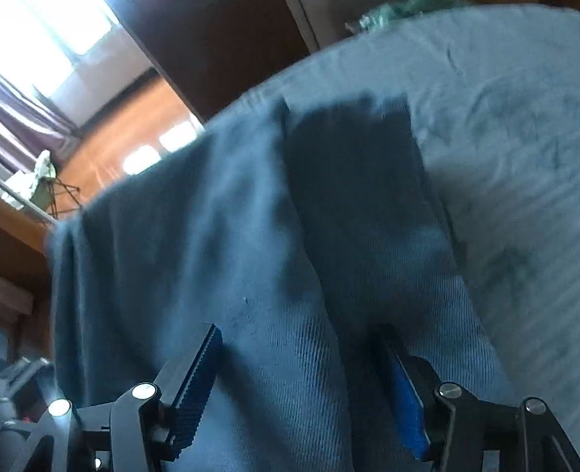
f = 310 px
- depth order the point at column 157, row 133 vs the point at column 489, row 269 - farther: the point at column 157, row 133
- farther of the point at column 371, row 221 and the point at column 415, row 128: the point at column 415, row 128
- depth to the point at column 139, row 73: 284.4cm
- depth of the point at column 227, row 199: 12.8cm
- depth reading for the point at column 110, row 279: 14.0cm
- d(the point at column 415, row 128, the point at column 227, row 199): 14.0cm
